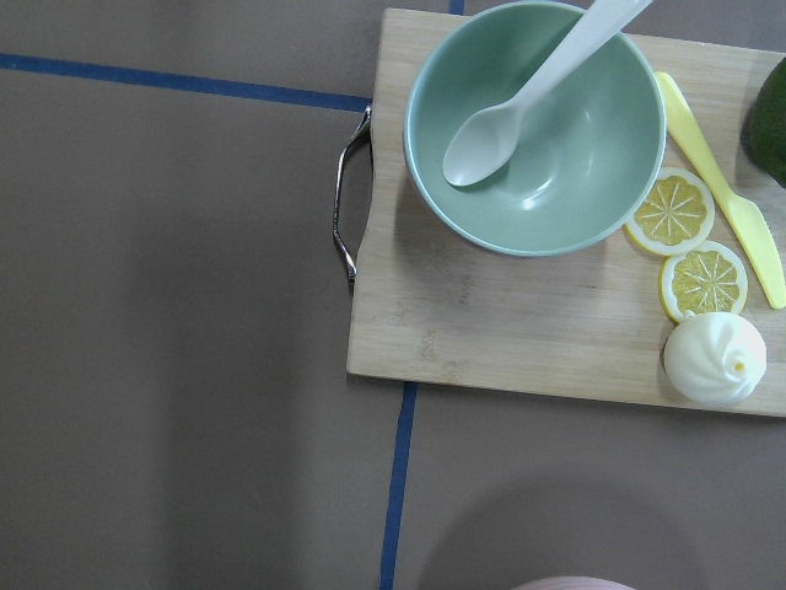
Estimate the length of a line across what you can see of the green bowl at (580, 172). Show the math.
Real size ≈ 13.5 cm
Edges: (424, 64), (645, 196)
Size in the image = √((645 − 424)² + (196 − 64)²) = 257 px
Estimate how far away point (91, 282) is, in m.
0.374
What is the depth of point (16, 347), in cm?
37.3
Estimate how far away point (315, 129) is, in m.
0.377
